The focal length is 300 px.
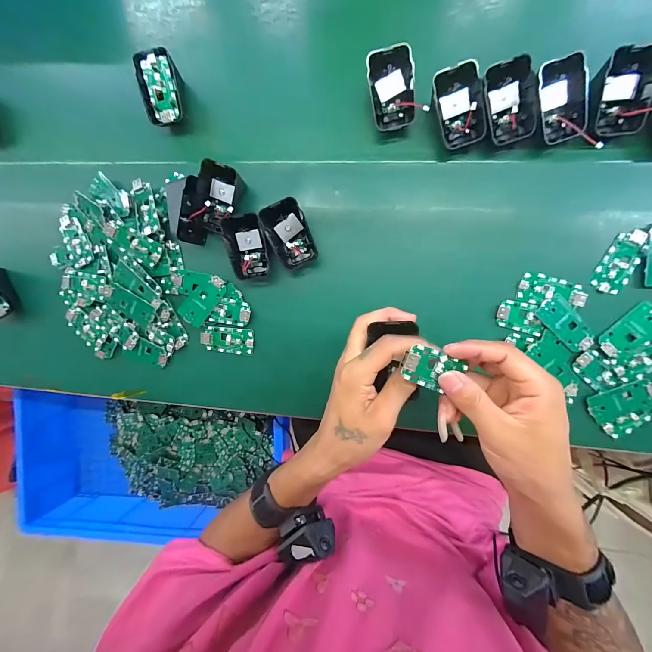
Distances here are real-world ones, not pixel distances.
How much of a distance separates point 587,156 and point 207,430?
83.6 cm

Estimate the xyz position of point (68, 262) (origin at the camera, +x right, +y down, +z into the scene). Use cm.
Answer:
(-32.4, -7.9, 38.3)

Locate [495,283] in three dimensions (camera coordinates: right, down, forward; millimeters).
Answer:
(182, -46, 326)

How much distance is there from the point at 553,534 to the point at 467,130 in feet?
1.231

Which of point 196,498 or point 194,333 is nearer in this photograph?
point 194,333

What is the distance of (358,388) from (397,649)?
0.592ft

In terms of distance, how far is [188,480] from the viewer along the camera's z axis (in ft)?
2.448

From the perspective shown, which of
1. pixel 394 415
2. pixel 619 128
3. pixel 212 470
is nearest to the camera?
pixel 394 415

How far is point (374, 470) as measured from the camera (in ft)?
1.365

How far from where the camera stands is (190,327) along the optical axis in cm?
36.9

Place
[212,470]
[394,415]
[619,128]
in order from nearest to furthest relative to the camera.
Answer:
[394,415] < [619,128] < [212,470]

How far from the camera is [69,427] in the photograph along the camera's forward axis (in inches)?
32.13

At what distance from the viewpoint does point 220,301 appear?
0.358 m

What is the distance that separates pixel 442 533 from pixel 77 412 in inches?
36.94

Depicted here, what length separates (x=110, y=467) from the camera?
3.013 ft

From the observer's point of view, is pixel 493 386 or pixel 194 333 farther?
pixel 194 333

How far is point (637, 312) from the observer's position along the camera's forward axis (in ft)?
1.022

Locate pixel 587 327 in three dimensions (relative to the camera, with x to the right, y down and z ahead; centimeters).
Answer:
(27.3, 0.1, 31.7)

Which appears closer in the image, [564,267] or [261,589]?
[261,589]

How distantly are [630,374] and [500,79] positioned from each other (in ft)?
1.063

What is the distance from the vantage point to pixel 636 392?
31.4 centimetres

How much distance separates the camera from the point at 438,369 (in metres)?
0.239

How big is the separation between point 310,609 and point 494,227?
1.283 feet
